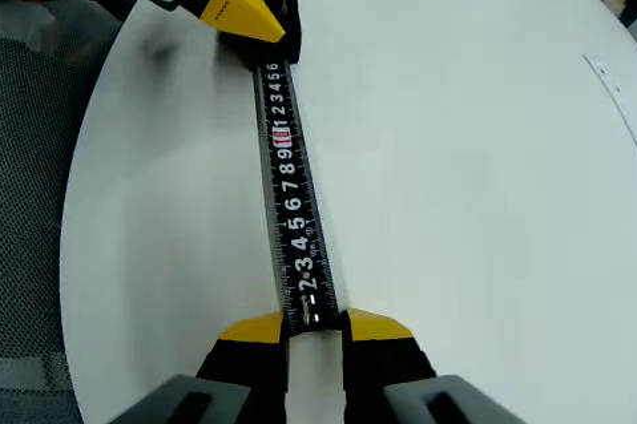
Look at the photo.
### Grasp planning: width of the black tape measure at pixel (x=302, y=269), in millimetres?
24 mm or so.

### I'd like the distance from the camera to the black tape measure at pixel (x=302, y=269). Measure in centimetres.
Roughly 12.3 cm from the viewpoint.

